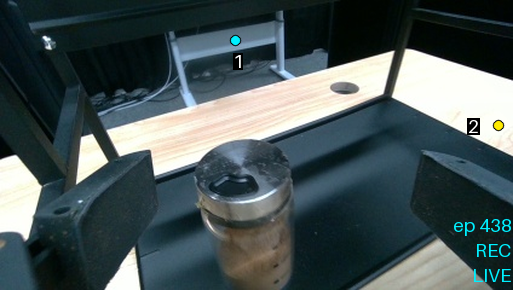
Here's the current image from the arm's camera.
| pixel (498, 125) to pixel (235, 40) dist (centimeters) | 160.4 |
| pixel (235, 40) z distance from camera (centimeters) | 173.4 |
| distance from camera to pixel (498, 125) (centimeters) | 35.4 |
